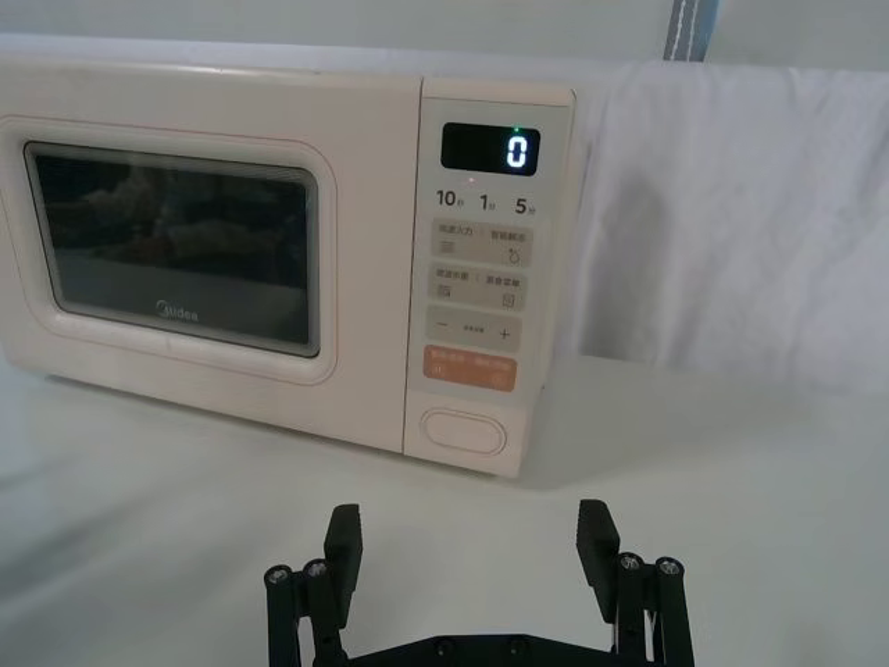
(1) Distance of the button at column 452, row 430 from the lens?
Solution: 0.359 meters
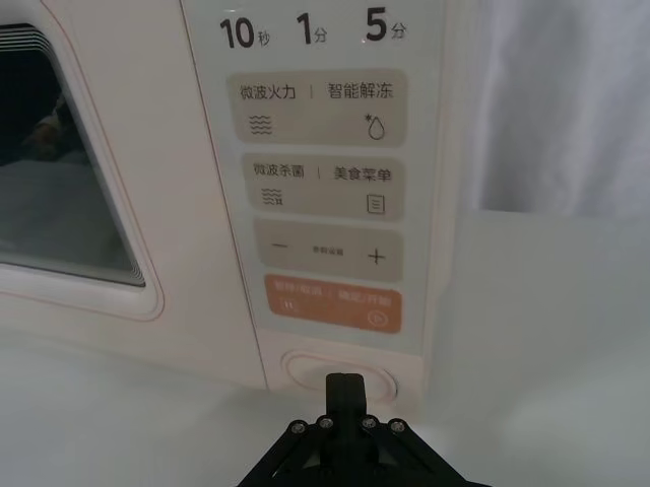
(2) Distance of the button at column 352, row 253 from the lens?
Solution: 0.149 meters
